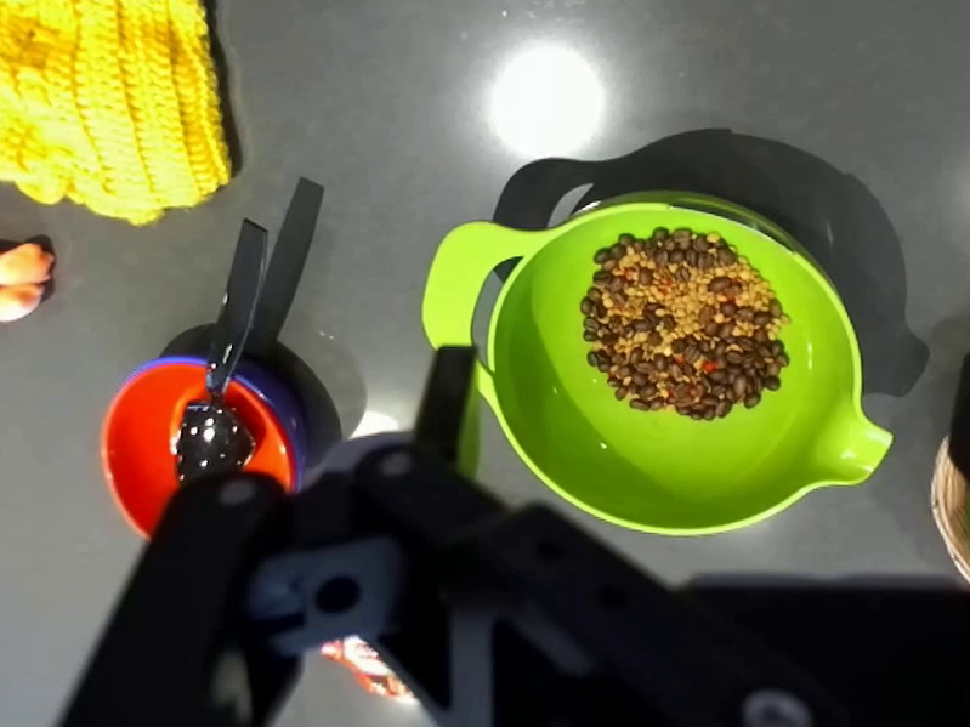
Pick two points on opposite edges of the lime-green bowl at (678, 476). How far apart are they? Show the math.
True size ≈ 18.2 cm
Edges: (632, 202), (678, 534)
Size in the image = √((678 − 632)² + (534 − 202)²) = 335 px
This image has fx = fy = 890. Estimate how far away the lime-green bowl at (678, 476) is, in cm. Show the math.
Depth = focal length × true size ÷ size in the image = 890 × 18.2 ÷ 335 = 48.4 cm
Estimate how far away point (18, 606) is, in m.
0.744
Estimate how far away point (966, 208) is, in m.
0.473
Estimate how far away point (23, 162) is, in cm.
52.7
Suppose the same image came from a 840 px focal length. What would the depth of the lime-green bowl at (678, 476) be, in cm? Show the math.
Depth = focal length × true size ÷ size in the image = 840 × 18.2 ÷ 335 = 45.6 cm
